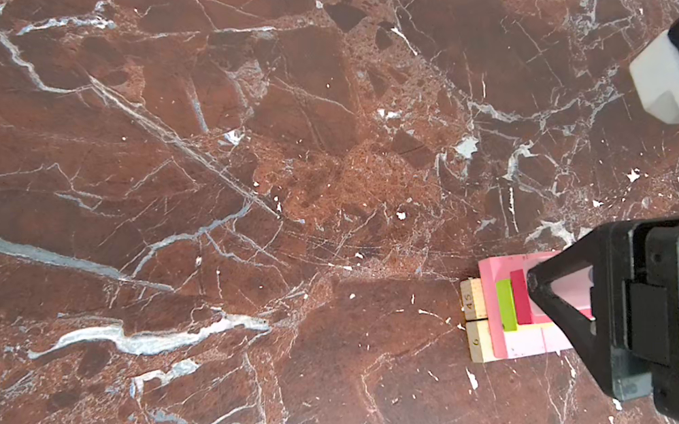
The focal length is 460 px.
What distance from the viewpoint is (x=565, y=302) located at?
23.3 cm

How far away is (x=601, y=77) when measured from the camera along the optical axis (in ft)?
1.347

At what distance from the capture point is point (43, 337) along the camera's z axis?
0.243 meters

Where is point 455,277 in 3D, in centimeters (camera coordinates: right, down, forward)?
(8.1, 4.3, 32.1)

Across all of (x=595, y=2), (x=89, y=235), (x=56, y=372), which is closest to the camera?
(x=56, y=372)

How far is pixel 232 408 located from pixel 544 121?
1.023 feet

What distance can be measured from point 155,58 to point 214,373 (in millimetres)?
191

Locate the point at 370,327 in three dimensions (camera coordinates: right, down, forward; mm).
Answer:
(20, 70, 295)

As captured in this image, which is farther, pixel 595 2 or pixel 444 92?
pixel 595 2

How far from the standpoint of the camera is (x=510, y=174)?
0.357 metres

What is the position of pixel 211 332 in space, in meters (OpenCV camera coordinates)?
(-0.076, 0.067, 0.267)

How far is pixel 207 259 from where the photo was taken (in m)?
0.277

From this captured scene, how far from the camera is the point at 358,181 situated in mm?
319

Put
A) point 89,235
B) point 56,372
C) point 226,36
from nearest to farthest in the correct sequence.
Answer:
1. point 56,372
2. point 89,235
3. point 226,36

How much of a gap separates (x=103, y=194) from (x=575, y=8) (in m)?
0.418

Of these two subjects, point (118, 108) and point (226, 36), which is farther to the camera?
point (226, 36)

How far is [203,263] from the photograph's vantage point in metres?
0.276

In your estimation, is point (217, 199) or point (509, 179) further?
point (509, 179)

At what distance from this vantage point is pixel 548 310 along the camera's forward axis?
238 mm

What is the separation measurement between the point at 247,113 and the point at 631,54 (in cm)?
35.9

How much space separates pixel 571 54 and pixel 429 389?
0.299 m

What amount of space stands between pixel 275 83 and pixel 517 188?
0.642 feet

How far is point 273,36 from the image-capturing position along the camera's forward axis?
32.9cm
